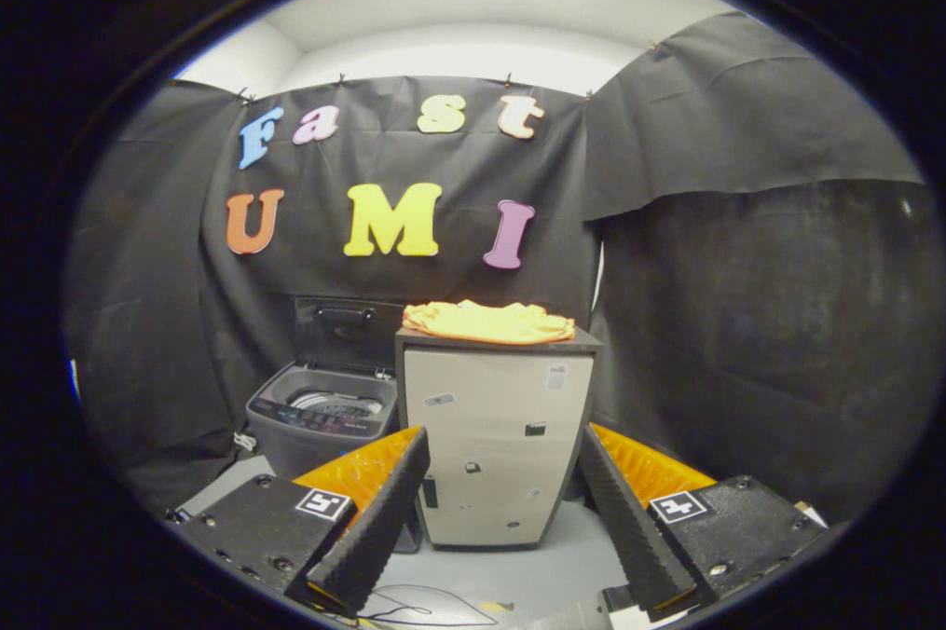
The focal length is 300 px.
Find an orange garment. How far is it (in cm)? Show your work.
Location: (487, 321)
Edge pixels: (403, 318), (575, 327)
Span in the image = √((575 − 403)² + (327 − 318)²) = 172 px
True span ≈ 34.0 cm
Distance = focal length × true span ÷ span in the image = 300 × 34.0 ÷ 172 = 59.3 cm
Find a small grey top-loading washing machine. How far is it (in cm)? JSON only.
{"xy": [322, 419], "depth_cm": 55.0}
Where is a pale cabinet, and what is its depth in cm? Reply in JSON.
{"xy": [494, 440], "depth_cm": 57.5}
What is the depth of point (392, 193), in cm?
97.1
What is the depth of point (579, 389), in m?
0.570
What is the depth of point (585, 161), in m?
1.033
